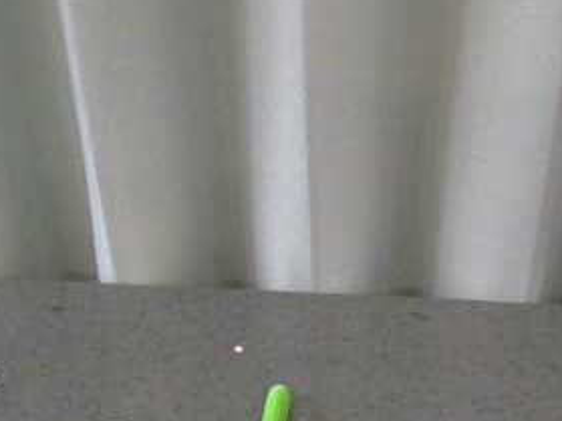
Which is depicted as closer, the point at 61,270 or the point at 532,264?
the point at 532,264

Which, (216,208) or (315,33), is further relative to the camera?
(216,208)

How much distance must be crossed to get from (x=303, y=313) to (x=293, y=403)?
0.367ft

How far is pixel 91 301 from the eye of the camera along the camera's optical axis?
65.5 cm

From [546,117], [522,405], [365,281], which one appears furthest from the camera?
[365,281]

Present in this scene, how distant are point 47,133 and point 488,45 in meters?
0.35

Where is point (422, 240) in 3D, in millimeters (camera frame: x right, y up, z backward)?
(115, -25, -649)

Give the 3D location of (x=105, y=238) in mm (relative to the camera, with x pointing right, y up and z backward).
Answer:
(-138, -24, -662)

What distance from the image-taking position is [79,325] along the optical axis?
62.6 cm

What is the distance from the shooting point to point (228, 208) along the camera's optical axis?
0.67 m

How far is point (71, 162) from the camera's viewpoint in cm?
66.8

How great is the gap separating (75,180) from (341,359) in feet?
0.87

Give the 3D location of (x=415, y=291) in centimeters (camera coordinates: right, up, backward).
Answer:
(11.5, -6.8, -67.3)

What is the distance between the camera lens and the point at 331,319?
622 mm

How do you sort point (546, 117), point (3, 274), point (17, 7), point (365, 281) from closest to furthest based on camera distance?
point (546, 117), point (17, 7), point (365, 281), point (3, 274)

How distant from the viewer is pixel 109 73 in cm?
60.0

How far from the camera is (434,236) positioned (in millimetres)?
641

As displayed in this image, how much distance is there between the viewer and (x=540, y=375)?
0.55m

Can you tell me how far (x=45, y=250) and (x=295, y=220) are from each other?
0.763 ft

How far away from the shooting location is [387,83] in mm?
582

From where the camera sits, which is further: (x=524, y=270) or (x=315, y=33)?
(x=524, y=270)

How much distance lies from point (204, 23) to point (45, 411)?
29.1 centimetres

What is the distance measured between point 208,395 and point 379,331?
14.4 centimetres
